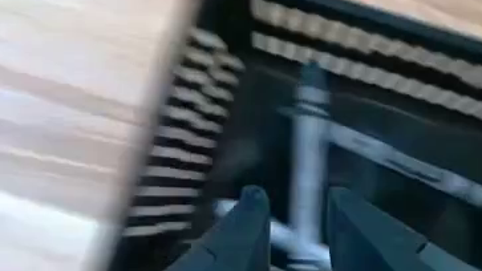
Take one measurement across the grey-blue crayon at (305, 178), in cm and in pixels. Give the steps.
Physical span ≈ 1.3 cm
Opposite edges: (292, 178), (324, 179)
Apparent span = sqrt((324 - 292)^2 + (179 - 178)^2) = 32 px
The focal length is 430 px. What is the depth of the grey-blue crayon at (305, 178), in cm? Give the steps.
Distance = focal length * physical span / apparent span = 430 * 1.3 / 32 = 17.5 cm
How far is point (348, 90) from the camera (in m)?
0.181
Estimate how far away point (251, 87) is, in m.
0.186
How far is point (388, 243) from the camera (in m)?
0.074
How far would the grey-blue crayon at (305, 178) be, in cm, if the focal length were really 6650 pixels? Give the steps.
Distance = focal length * physical span / apparent span = 6650 * 1.3 / 32 = 270.2 cm
